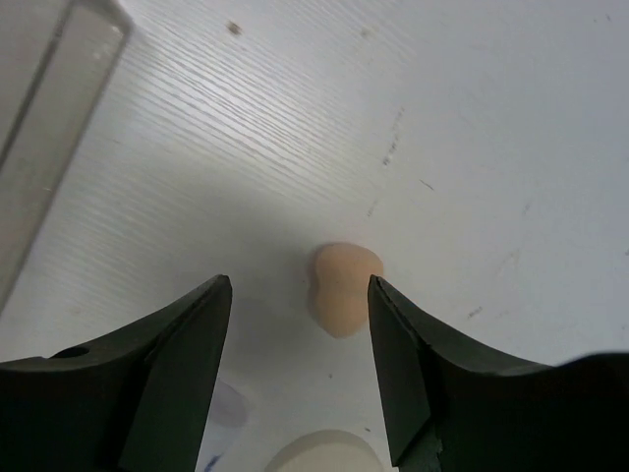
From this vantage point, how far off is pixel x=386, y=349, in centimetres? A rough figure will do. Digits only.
11

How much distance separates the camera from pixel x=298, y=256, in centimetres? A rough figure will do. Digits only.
24

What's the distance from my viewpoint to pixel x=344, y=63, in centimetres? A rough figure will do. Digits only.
22

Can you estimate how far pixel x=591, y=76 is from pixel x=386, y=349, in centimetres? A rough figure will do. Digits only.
26

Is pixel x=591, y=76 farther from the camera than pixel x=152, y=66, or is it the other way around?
pixel x=591, y=76

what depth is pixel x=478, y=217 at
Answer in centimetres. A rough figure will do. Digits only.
26

